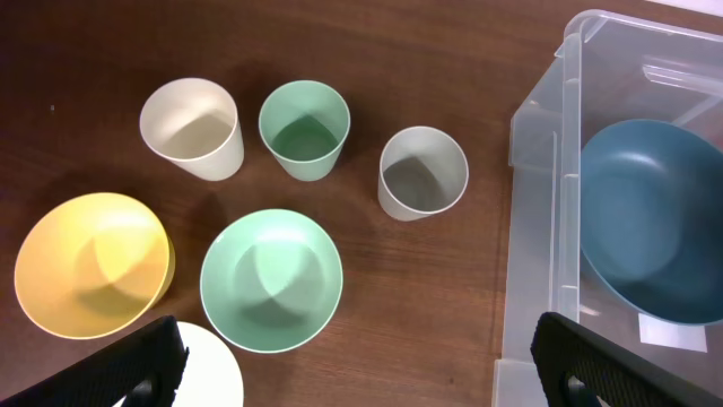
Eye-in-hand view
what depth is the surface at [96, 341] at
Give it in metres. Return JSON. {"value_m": 0.331}
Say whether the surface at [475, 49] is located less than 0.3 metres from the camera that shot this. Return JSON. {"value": false}
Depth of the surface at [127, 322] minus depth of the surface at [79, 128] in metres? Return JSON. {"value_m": -0.086}
